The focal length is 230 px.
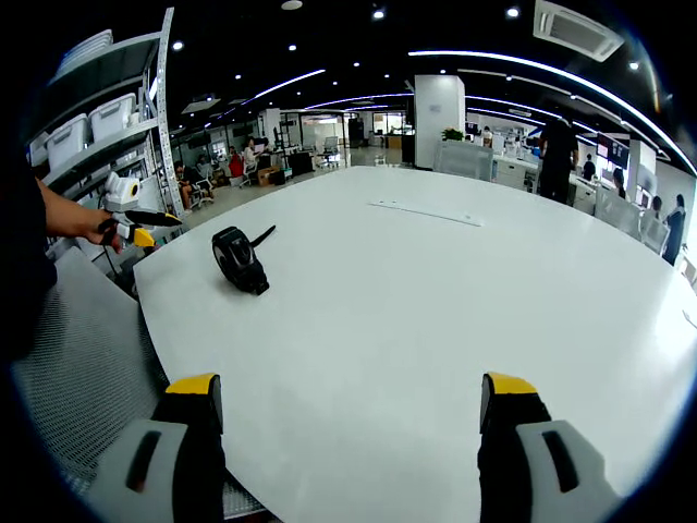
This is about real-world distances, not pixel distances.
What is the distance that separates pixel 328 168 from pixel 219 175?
282.8 cm

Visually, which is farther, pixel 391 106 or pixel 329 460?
pixel 391 106

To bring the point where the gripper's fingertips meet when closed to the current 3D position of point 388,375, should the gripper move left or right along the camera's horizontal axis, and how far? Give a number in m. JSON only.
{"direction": "right", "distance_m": 0.030}

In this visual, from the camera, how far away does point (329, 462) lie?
0.433ft

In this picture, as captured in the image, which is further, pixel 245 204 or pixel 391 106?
pixel 391 106

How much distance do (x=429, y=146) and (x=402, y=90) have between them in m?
1.805

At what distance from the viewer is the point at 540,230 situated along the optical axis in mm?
440

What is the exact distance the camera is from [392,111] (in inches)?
197.86

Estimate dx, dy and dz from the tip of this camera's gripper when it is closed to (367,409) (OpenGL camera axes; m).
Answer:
(0.010, -0.056, -0.046)

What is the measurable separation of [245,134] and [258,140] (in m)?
1.314

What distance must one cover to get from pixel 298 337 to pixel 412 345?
0.403ft

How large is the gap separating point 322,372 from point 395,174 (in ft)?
3.014

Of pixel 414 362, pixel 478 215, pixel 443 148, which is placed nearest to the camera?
pixel 414 362

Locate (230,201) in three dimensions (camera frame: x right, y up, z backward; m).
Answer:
(-2.246, 1.299, -3.719)

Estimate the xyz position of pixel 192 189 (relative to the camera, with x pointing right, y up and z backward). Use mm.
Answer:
(-3089, 1592, -3491)

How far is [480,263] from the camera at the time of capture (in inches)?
13.38

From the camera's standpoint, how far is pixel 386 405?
0.173 m

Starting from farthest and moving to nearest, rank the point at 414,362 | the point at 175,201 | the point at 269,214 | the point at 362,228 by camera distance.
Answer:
the point at 175,201 → the point at 269,214 → the point at 362,228 → the point at 414,362

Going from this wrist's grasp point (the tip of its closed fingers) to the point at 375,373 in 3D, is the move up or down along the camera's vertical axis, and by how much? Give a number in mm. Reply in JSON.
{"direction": "down", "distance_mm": 34}

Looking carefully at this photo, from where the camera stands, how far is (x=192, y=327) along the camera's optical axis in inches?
10.16

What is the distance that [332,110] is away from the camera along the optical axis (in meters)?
5.192

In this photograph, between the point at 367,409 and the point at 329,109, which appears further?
the point at 329,109

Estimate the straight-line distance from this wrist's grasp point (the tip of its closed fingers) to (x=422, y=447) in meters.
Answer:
0.093

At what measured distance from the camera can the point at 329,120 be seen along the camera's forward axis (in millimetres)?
5391

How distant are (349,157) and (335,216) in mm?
5405

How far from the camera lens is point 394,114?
5043 millimetres

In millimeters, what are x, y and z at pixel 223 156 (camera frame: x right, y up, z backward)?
(-3431, 3083, -4955)
